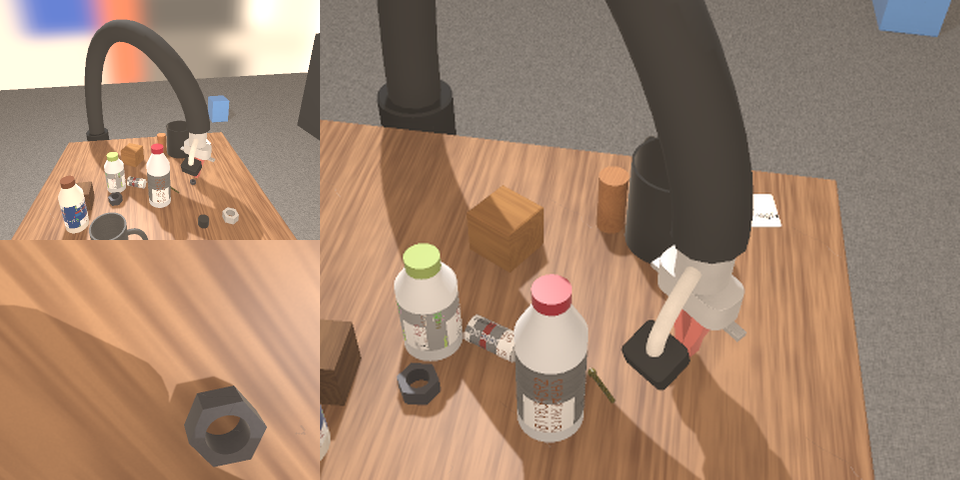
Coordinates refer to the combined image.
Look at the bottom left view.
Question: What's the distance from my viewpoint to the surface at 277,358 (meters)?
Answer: 0.094 m

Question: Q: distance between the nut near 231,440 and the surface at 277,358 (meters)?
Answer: 0.023 m

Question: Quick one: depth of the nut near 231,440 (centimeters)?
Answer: 9.7 cm

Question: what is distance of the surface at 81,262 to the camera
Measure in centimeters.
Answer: 8.2 cm

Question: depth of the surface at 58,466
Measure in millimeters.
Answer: 100 mm

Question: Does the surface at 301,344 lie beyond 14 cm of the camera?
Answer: no

